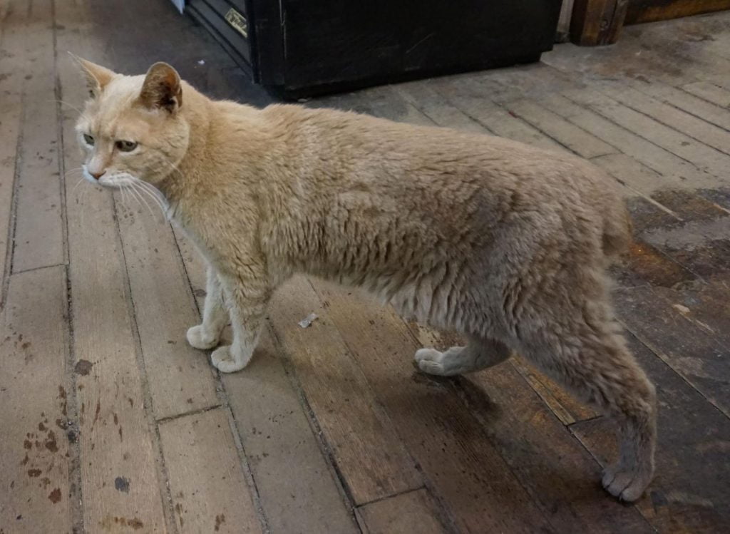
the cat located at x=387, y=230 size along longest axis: 48.0 cm.
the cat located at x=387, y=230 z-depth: 67.2 cm.
